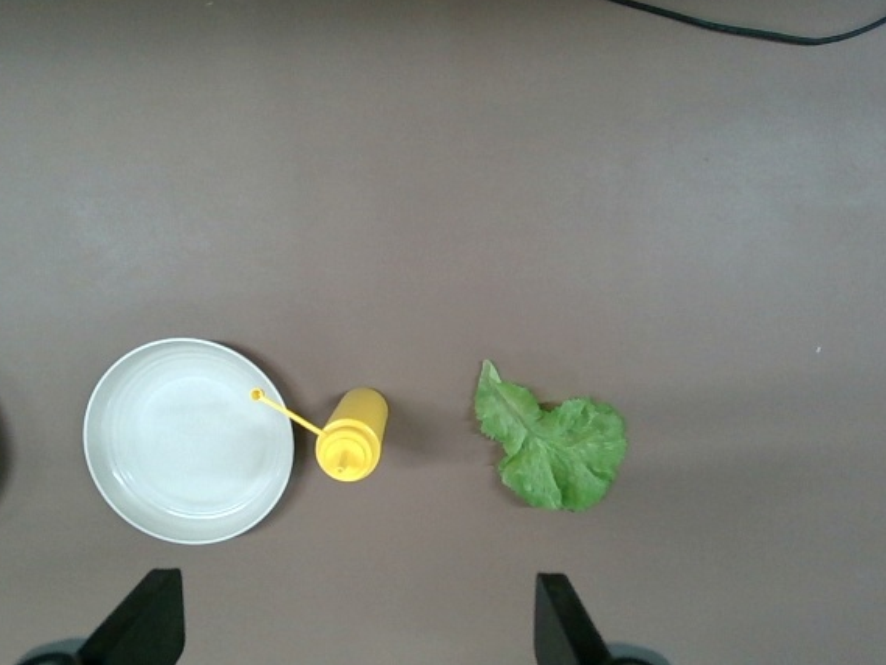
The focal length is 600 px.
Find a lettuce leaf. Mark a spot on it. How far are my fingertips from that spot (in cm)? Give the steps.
Where the fingertips would meet: pixel (364, 587), depth ≈ 16.4 cm
Lettuce leaf: pixel (564, 452), depth ≈ 56.7 cm
Forward = object depth - fingertip depth = 56.7 - 16.4 = 40.3 cm
Right of the fingertips ≈ 16.1 cm
Down from the fingertips ≈ 1.9 cm
Straight-line distance = √(forward² + right² + down²) = √(40.3² + 16.1² + 1.9²) = 43.4 cm
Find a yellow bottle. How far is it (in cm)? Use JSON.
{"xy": [349, 443], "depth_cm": 43.0}
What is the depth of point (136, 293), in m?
0.567
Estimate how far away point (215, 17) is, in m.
0.531
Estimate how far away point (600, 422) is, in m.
0.564
